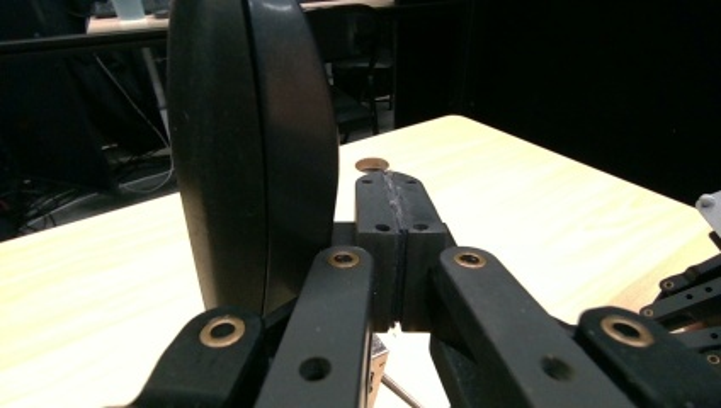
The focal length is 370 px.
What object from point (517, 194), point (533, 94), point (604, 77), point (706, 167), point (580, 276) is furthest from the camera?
point (533, 94)

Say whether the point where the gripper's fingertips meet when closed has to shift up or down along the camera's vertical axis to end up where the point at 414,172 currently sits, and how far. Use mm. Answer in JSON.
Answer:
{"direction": "up", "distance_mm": 46}

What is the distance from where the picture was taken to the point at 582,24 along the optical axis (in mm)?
973

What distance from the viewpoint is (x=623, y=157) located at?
3.209 ft

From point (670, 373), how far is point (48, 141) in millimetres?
1836

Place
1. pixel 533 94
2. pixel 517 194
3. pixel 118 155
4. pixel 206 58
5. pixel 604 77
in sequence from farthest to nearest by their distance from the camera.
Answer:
pixel 118 155 > pixel 533 94 > pixel 604 77 > pixel 517 194 > pixel 206 58

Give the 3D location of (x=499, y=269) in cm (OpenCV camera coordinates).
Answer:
(2.7, 1.3, 7.3)

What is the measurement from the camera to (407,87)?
1.52 metres

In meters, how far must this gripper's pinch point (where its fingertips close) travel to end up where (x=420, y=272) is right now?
0.03

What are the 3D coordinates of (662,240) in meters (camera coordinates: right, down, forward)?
(0.317, 0.038, 0.385)

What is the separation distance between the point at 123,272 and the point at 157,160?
5.617 feet

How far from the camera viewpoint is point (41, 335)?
0.999 ft

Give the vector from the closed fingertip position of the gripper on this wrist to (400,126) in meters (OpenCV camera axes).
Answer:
(0.162, -0.336, 1.479)

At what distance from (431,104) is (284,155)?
156.9 cm

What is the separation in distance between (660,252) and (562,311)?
150mm

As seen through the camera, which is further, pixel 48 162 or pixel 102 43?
pixel 48 162

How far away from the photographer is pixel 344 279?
0.07 meters

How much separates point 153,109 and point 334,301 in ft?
6.37

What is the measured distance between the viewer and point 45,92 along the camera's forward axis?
1248mm

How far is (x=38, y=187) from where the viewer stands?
5.234 feet

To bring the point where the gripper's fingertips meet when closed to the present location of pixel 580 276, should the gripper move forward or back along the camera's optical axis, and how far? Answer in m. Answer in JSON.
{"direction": "forward", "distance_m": 0.234}

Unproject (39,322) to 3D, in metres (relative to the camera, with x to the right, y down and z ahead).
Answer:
(-0.277, 0.102, 0.317)

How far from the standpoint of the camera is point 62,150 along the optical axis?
54.67 inches

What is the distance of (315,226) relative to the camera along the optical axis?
85 millimetres

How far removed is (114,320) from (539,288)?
376mm

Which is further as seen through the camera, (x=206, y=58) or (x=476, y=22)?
(x=476, y=22)
